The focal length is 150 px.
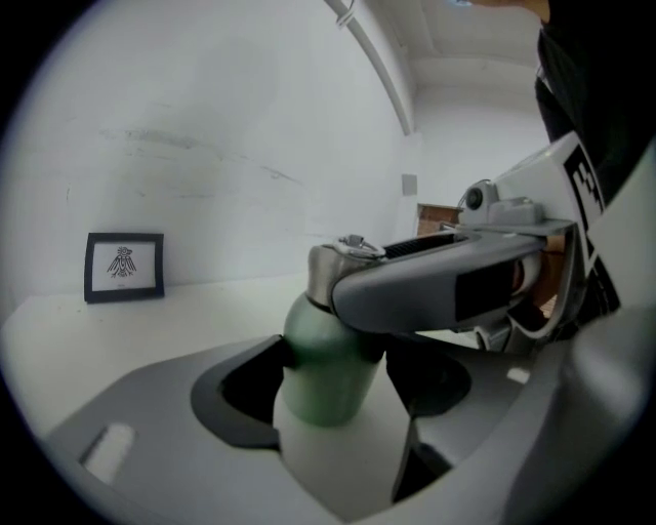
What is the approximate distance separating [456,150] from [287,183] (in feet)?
5.491

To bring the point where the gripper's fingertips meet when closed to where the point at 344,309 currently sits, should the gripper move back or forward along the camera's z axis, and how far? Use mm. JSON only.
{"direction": "back", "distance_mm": 48}

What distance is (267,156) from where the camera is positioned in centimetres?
33.5

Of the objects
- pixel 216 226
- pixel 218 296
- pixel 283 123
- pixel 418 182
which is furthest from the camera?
pixel 418 182

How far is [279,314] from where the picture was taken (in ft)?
0.820

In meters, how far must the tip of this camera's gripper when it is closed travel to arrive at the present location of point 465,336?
0.297

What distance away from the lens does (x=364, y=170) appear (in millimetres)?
716

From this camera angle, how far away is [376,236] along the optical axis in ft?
3.365

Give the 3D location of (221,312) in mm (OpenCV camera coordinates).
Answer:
(-174, 82, 212)

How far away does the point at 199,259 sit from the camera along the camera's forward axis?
0.273 metres

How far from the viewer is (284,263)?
1.526ft

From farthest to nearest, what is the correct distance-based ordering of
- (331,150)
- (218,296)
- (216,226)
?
(331,150) > (216,226) > (218,296)

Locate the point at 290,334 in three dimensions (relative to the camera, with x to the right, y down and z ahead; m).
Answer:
(-0.027, 0.050, 0.097)

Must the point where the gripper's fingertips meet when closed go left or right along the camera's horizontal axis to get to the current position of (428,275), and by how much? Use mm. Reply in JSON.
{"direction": "right", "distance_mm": 25}

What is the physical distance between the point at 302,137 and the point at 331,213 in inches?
11.33

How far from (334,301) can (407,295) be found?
0.094 ft

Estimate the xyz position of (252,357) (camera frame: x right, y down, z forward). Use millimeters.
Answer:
(-42, 52, 71)

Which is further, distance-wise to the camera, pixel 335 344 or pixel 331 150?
pixel 331 150

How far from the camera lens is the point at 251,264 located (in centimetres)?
37.9

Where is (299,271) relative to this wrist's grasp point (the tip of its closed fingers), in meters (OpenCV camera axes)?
(-0.113, -0.019, 0.417)

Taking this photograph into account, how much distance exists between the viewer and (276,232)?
418 millimetres

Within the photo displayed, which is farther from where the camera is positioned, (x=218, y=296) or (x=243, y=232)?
(x=243, y=232)

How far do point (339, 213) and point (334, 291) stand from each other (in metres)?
0.612

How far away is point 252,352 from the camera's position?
0.076 m

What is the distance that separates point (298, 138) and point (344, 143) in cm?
25.7

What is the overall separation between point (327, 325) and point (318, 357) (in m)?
0.024

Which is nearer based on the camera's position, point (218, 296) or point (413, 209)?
point (218, 296)
